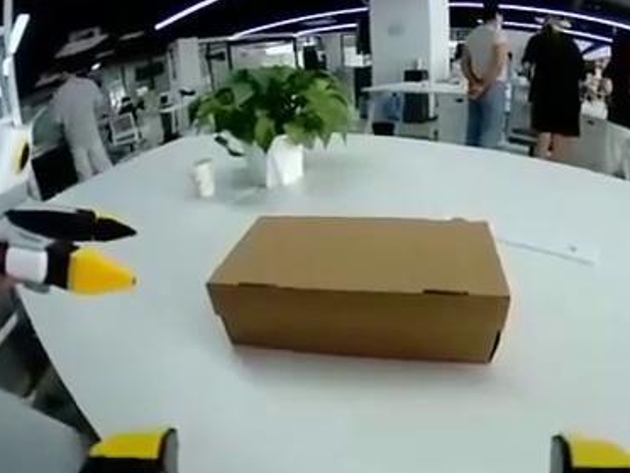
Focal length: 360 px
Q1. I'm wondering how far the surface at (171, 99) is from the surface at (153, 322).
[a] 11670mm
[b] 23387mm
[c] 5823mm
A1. [c]

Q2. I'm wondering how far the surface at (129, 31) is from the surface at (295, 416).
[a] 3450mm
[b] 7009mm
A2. [b]

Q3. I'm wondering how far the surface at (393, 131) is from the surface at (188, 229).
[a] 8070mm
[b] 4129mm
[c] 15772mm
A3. [b]

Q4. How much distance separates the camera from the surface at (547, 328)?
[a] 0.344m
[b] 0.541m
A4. [a]

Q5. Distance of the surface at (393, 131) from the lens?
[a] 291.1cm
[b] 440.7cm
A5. [b]

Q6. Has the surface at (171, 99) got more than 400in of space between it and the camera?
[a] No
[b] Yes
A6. [a]

